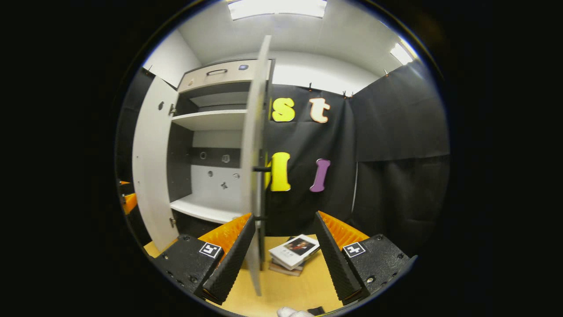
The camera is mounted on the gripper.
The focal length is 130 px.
The segment joining the surface at (282, 136) and the surface at (224, 261) has a length of 961mm.
Looking through the camera, the surface at (224, 261) is about 59mm away.
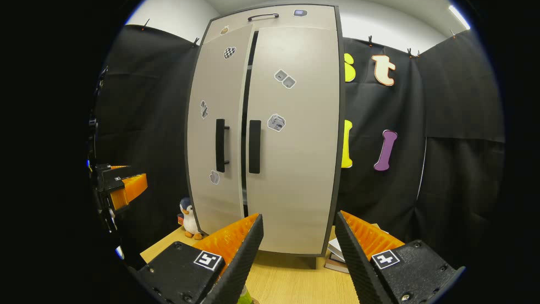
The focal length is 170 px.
The segment joining the surface at (327, 204) and the surface at (336, 71) has a length of 436mm.
Looking through the camera, the surface at (336, 71) is about 385mm away.
